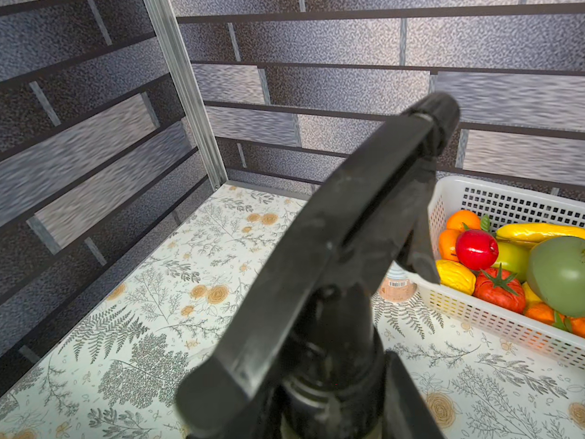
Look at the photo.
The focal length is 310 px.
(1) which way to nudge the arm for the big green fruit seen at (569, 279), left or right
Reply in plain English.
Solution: I'm going with right.
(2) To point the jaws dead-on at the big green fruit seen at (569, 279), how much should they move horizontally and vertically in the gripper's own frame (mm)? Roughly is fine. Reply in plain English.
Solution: It's 303 millimetres to the right and 184 millimetres down in the gripper's frame.
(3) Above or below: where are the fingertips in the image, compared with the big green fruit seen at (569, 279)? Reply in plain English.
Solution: The fingertips appear below the big green fruit seen at (569, 279) in the image.
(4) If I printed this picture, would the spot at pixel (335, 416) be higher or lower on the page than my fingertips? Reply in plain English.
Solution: The spot at pixel (335, 416) is lower in the picture.
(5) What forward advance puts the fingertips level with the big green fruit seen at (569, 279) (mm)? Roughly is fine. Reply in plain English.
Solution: That'd be 251 millimetres.
